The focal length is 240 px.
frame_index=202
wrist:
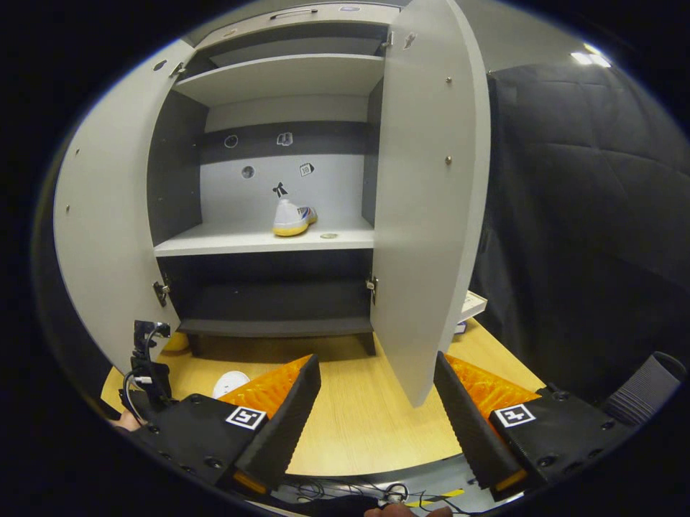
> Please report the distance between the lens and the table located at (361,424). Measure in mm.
Maybe 311 millimetres.
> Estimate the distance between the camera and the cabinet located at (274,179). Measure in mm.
Depth: 595 millimetres.
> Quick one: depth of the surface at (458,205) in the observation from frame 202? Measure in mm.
Looks like 149 millimetres.
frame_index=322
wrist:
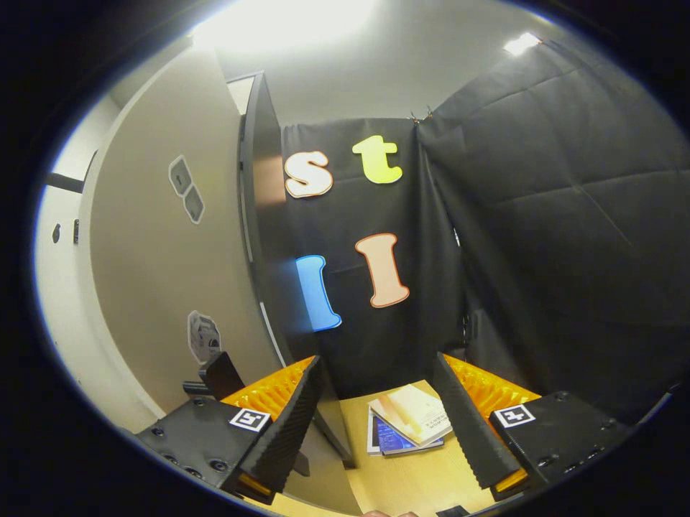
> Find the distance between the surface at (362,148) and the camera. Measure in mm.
It's roughly 864 millimetres from the lens.
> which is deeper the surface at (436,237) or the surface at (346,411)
The surface at (436,237), by depth.
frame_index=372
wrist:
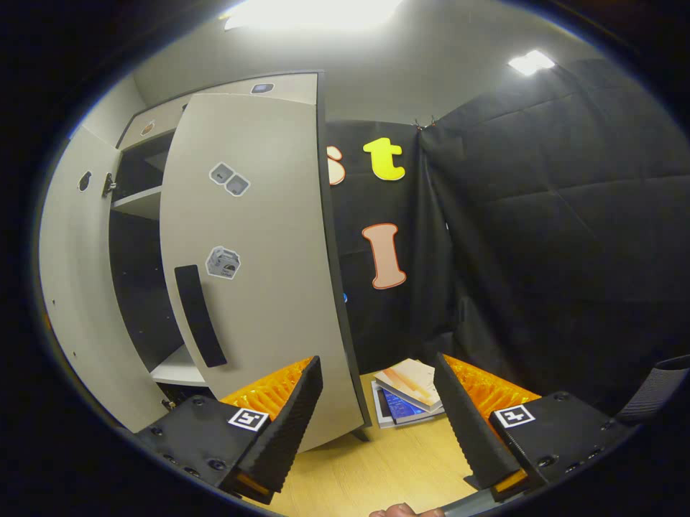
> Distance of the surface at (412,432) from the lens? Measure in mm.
It's about 420 millimetres away.
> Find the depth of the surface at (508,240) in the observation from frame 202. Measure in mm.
Close to 796 millimetres.
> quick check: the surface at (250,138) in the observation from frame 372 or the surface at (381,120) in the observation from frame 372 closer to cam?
That would be the surface at (250,138) in the observation from frame 372.
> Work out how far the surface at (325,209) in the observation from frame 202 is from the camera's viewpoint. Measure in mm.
652 millimetres, roughly.
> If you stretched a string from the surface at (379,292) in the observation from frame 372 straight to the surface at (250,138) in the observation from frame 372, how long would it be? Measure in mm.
Looks like 771 millimetres.
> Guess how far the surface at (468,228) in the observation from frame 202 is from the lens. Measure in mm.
Maybe 142 millimetres.
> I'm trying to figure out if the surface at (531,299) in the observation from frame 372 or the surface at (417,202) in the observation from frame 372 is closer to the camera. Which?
That would be the surface at (531,299) in the observation from frame 372.
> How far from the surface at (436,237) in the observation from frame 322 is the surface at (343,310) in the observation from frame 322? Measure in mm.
Estimated: 486 millimetres.
